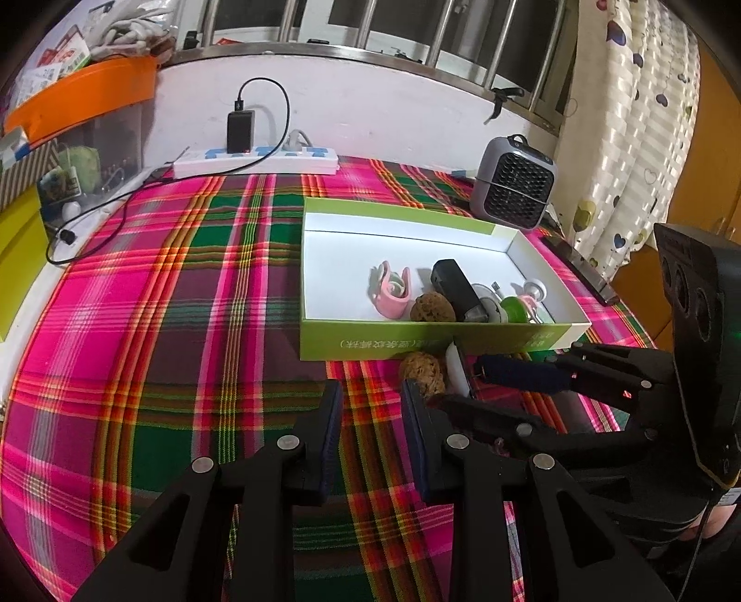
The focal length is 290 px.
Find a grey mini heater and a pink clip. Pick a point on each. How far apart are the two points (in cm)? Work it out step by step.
Grey mini heater: pixel (515, 178), depth: about 32.4 cm
Pink clip: pixel (392, 297), depth: about 19.0 cm
Offset across the image: about 25.6 cm
Depth offset = 32.4 - 19.0 = 13.4 cm
Straight-line distance = sqrt(offset across the image^2 + depth offset^2) = sqrt(25.6^2 + 13.4^2) = 28.9 cm
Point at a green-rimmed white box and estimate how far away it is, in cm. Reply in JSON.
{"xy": [348, 239], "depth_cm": 26.0}
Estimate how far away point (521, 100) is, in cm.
46.0
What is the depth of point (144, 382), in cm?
12.5
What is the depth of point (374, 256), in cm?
24.9
